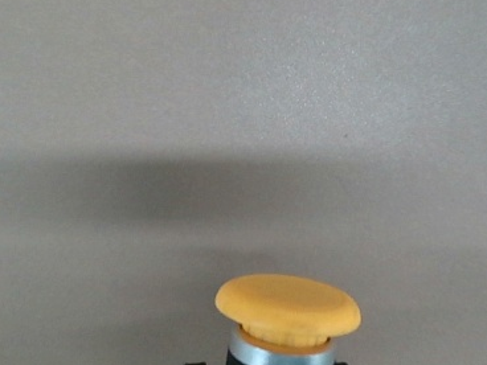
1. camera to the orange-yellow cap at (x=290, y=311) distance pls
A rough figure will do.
About 14 cm.
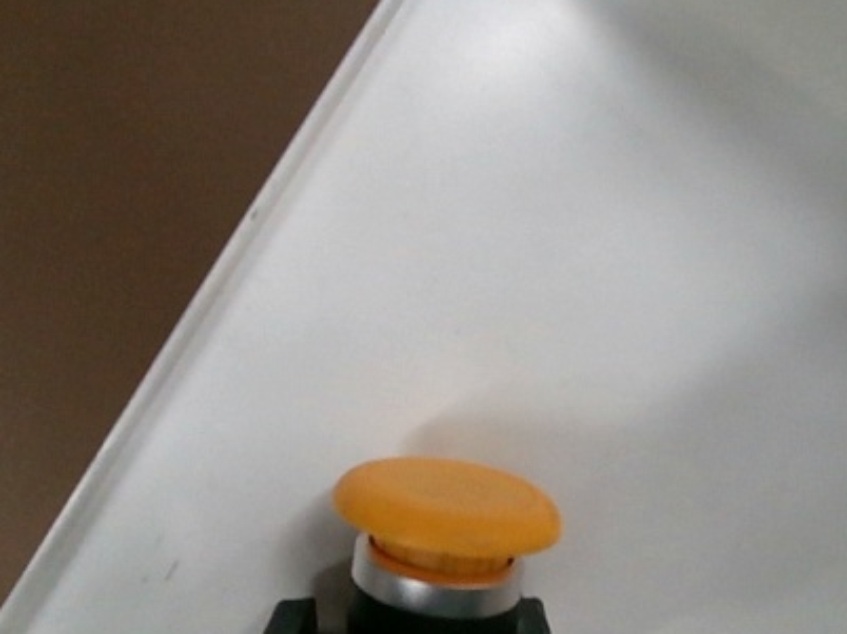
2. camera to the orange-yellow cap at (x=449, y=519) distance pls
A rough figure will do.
About 13 cm.
